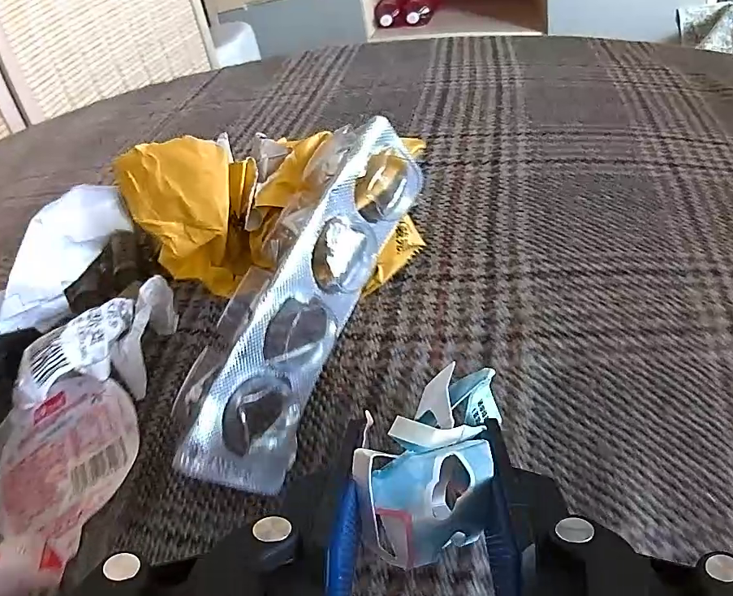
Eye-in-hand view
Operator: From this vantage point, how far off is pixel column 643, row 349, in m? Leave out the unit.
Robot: 0.142
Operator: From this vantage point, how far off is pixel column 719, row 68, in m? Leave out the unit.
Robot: 0.281
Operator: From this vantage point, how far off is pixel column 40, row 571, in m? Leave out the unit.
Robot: 0.123
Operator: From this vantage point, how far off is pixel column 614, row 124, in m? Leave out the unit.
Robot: 0.238
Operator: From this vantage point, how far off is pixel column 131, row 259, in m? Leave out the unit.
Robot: 0.203
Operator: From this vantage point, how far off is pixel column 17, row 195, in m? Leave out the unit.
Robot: 0.342
